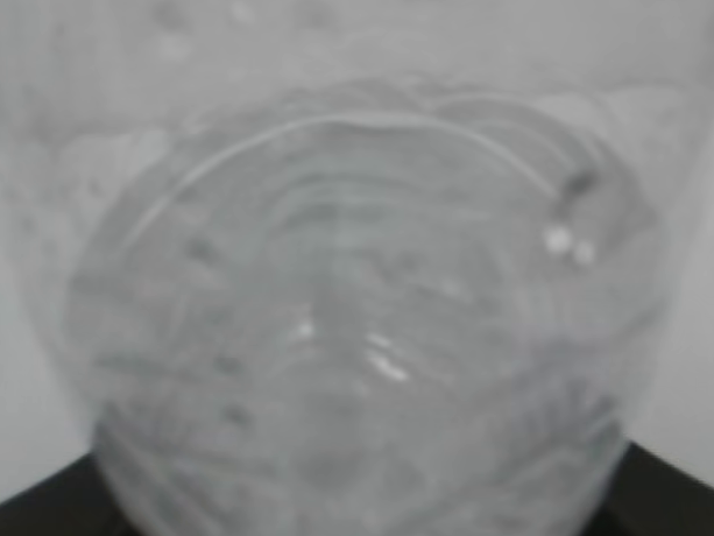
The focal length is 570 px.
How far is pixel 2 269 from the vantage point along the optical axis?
0.28m

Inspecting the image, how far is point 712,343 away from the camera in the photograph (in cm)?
19.7

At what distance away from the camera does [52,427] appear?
0.22m

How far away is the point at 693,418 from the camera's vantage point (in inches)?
7.06

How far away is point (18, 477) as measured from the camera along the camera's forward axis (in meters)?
0.20

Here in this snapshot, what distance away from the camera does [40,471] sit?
8.02 inches

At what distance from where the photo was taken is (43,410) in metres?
0.22

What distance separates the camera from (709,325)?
202 millimetres

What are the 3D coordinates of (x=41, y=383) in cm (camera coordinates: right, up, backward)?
(-12.5, -4.6, -23.3)

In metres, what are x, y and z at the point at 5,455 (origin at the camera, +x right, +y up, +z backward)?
(-0.127, -0.067, -0.213)

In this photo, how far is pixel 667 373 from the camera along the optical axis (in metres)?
0.19

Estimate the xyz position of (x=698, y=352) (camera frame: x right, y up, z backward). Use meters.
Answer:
(0.116, -0.029, -0.196)
